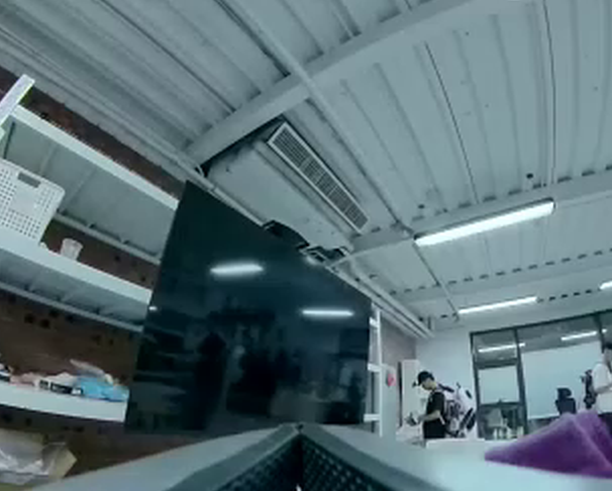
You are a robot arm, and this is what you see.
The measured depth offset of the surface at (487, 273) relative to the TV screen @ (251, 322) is 2.93 m.
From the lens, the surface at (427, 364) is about 4.79 m away.
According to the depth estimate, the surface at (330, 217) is 2.56 m from the camera.
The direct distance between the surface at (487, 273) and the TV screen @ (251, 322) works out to 3.96 m.
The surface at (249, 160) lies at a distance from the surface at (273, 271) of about 1.12 m.
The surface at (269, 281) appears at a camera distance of 1.04 m.
